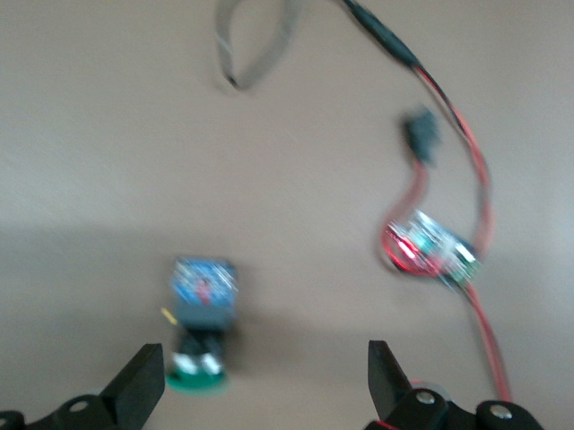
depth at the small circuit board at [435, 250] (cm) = 24.5
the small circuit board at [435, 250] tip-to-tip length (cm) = 6.7
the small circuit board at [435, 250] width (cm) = 3.5
